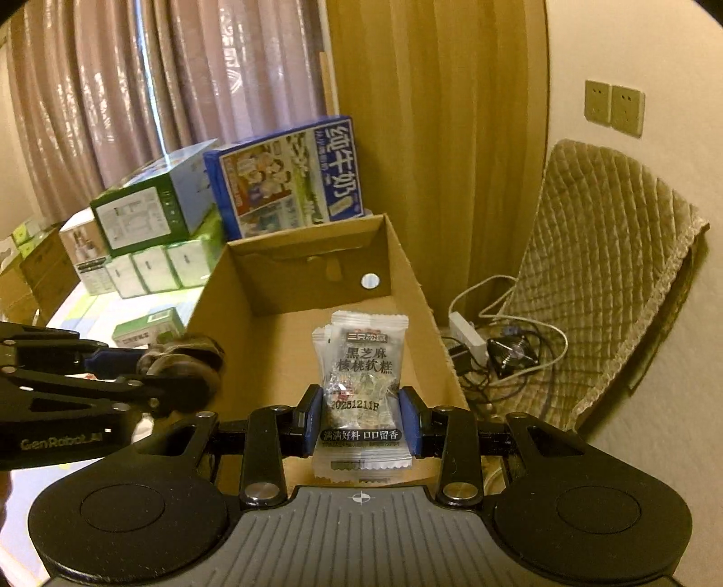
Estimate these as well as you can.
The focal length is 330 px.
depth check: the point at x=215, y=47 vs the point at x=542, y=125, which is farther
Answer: point at x=215, y=47
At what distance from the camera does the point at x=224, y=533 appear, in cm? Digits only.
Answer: 4.4
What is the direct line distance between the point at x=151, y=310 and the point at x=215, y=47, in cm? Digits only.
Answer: 127.1
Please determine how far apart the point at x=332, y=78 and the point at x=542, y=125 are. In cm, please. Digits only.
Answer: 51.7
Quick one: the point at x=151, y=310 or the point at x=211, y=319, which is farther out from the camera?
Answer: point at x=151, y=310
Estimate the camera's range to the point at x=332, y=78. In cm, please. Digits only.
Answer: 59.3
